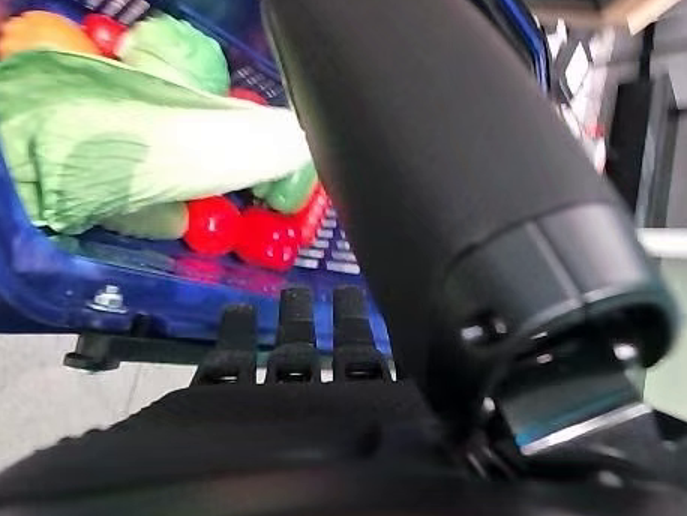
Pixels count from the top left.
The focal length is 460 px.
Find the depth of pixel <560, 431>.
5.7 cm

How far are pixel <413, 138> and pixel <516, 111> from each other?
1.4 cm

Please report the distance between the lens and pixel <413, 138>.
6.3 cm

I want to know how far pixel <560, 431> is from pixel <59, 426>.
54.5 cm

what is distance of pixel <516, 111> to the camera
6.1 cm

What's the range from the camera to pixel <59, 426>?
47.0 cm

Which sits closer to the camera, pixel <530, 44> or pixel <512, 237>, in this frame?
Pixel <512, 237>

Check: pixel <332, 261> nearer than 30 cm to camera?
No

